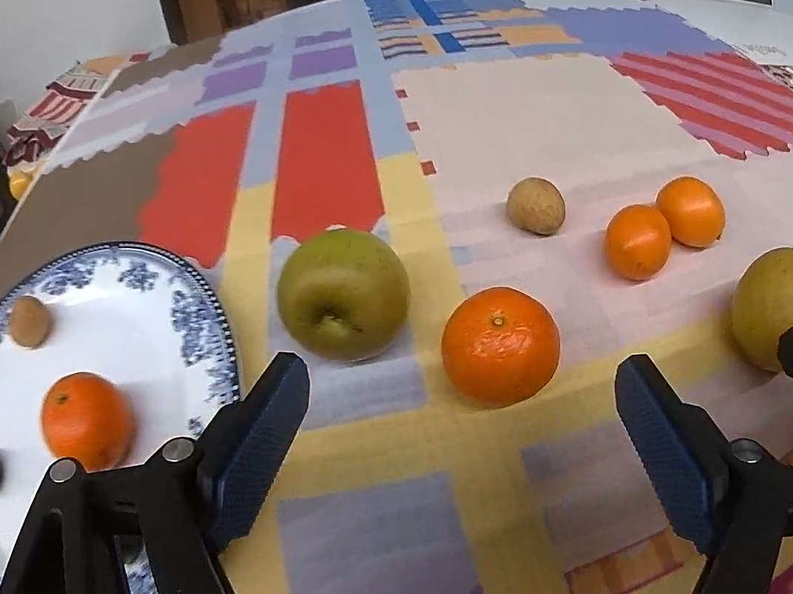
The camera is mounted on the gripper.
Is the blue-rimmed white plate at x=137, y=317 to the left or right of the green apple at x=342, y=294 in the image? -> Left.
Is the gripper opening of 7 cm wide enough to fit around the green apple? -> Yes.
